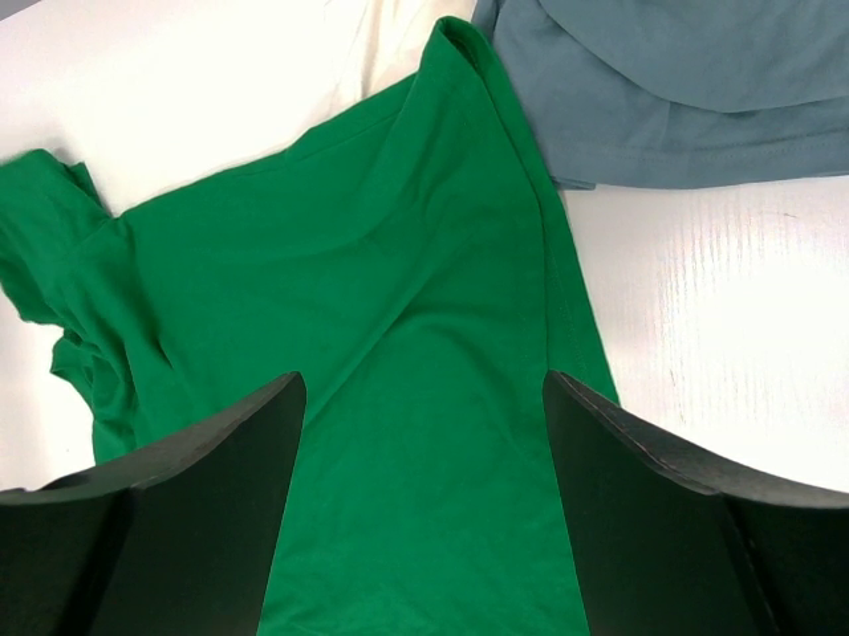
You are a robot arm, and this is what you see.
Input: Say whether the green cloth at 398,331 is left of the gripper. Return a boolean.
Output: true
Input: Distance between end-effector fingertips and the grey-blue t-shirt at 690,93?
Output: 239 mm
Input: how far forward along the gripper's pointing direction is the green cloth at 398,331 relative to the finger tips
Output: 155 mm
